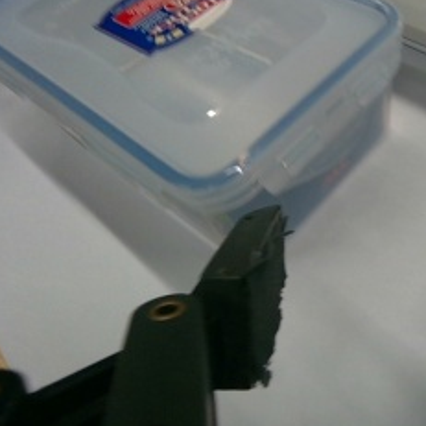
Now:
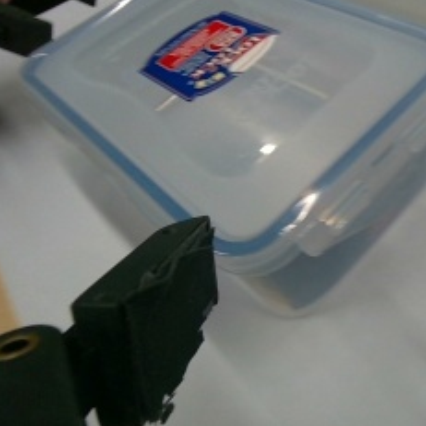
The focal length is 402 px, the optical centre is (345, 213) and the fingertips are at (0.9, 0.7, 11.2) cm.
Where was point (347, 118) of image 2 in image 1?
[301, 73]
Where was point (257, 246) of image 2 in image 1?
[217, 182]
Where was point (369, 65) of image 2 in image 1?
[321, 27]
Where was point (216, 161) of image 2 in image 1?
[177, 109]
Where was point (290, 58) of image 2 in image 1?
[247, 18]
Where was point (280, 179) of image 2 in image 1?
[238, 125]
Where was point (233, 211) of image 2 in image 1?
[195, 152]
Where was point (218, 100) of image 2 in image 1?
[178, 55]
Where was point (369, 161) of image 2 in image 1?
[323, 109]
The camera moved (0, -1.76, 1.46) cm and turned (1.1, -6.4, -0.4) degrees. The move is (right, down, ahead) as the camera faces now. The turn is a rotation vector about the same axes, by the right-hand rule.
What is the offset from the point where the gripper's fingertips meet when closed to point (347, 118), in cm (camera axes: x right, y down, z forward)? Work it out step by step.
Same point in image 1: (301, 73)
Lens distortion: small
Corrected for the turn = (301, 73) rotated by (-1.1, 6.4, 0.4) degrees = (347, 82)
Parallax in y = 82 − 118 = -36 px
Pixels from centre = 82 − 213 = -131 px
Depth = (focal length × move down − pixels from centre × move ahead) / parallax = (402 × (-1.76) − (-131) × 1.46) / (-36) = (-707.52 − (-191.26)) / (-36) = -516.26 / (-36) = 14.3 cm
Right of the camera = (x − centre x) × depth / focal length = (347 − 345) × 14.3 / 402 = 0.1 cm
Down from the camera = (y − centre y) × depth / focal length = (118 − 213) × 14.3 / 402 = -3.4 cm
Offset = (right, down, depth) − fingertips = (0.1, -3.4, 14.3) − (0.9, 0.7, 11.2) = (-0.8, -4.1, 3.1) cm
Between the fingers? no
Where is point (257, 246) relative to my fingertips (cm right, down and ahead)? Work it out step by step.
Same point in image 1: (217, 182)
Lens distortion: small
Corrected for the turn = (217, 182) rotated by (-1.1, 6.4, 0.4) degrees = (265, 190)
Parallax in y = 190 − 246 = -56 px
Pixels from centre = 190 − 213 = -23 px
Depth = (focal length × move down − pixels from centre × move ahead) / parallax = (402 × (-1.76) − (-23) × 1.46) / (-56) = (-707.52 − (-33.58)) / (-56) = -673.94 / (-56) = 12.0 cm
Right of the camera = (x − centre x) × depth / focal length = (257 − 345) × 12.0 / 402 = -2.6 cm
Down from the camera = (y − centre y) × depth / focal length = (246 − 213) × 12.0 / 402 = 1.0 cm
Offset = (right, down, depth) − fingertips = (-2.6, 1.0, 12.0) − (0.9, 0.7, 11.2) = (-3.5, 0.3, 0.8) cm
Between the fingers? maybe
